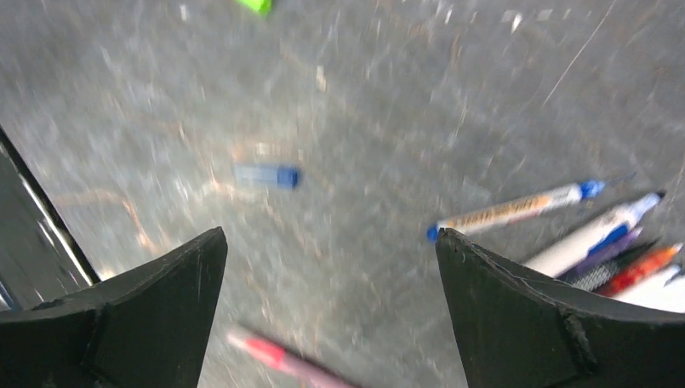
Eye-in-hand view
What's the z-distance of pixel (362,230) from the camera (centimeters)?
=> The depth is 24.0 centimetres.
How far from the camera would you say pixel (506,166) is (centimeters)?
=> Somewhere near 23.3 centimetres.
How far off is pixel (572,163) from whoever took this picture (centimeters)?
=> That's 22.9 centimetres.
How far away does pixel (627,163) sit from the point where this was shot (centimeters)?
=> The depth is 22.7 centimetres.
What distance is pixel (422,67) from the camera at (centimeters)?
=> That's 23.7 centimetres.
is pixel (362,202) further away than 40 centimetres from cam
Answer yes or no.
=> no
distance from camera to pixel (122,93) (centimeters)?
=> The depth is 25.5 centimetres.
